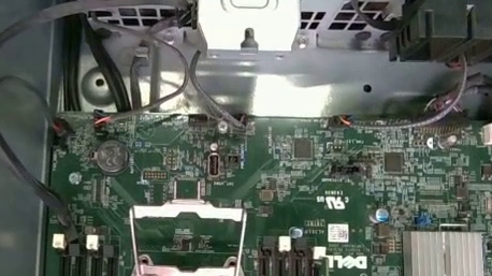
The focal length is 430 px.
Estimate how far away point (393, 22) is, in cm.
24.9
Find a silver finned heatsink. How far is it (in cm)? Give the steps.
Location: (442, 260)
Edge pixels: (404, 266), (483, 266)
Size in the image = 483 - 404 = 79 px
Actual size: about 4.6 cm
Distance = focal length * actual size / size in the image = 430 * 4.6 / 79 = 25.0 cm
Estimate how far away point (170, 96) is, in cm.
25.6
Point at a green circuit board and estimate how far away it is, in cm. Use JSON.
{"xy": [310, 179], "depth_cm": 27.2}
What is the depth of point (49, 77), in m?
0.274
